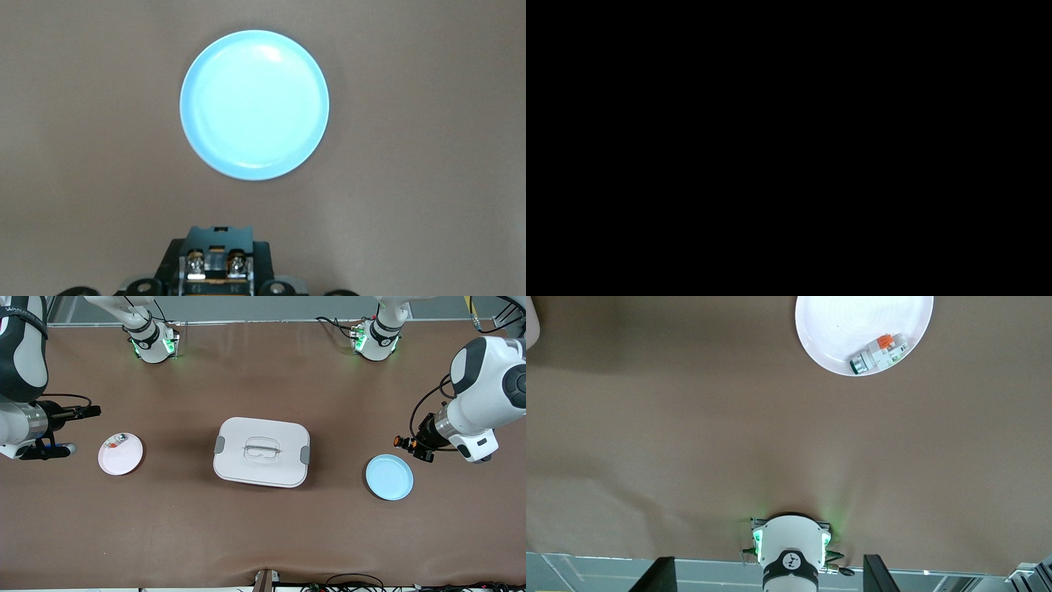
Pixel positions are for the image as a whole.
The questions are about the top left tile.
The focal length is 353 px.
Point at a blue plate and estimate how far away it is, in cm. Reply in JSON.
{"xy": [255, 103], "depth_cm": 45.2}
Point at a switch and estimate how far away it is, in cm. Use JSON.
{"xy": [217, 271], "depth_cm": 13.9}
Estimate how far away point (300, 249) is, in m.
0.479
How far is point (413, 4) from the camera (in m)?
0.425
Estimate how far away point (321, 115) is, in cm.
44.0
